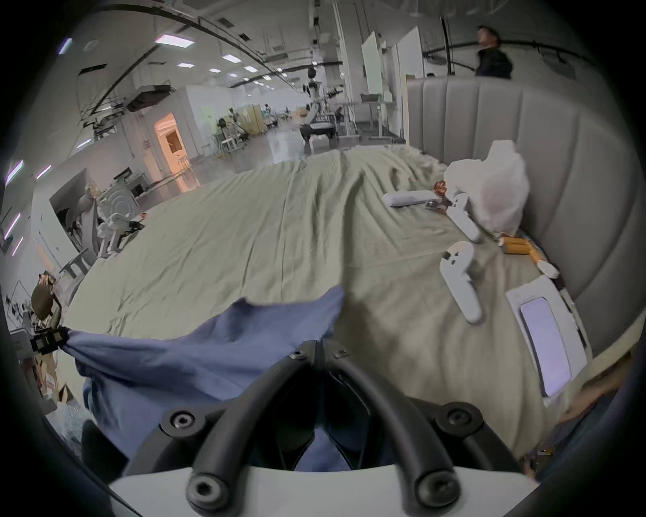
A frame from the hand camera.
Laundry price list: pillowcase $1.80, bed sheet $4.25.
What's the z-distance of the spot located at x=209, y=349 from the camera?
20.4 cm
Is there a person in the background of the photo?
Yes, a person in dark clothing is visible at the top right.
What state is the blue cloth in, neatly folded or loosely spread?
Loosely spread and rumpled
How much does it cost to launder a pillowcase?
$1.80
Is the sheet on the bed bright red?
No, it's a dull green.
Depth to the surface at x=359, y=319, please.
24.5 cm
